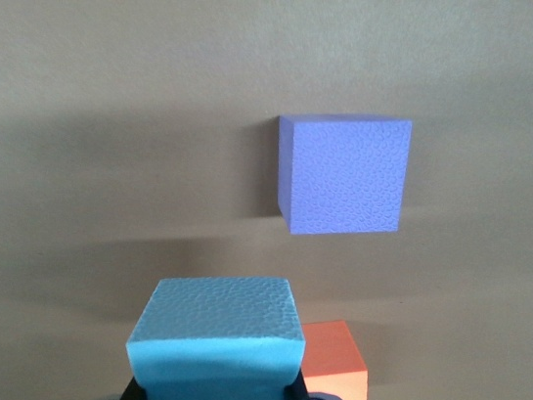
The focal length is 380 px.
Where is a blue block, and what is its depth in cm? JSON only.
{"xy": [216, 342], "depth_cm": 12.1}
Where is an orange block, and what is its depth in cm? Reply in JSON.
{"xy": [333, 366], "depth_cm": 26.1}
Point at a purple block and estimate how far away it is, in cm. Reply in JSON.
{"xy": [342, 161], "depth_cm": 19.3}
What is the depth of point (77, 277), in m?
0.282
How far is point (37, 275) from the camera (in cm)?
28.0
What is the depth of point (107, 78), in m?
0.232
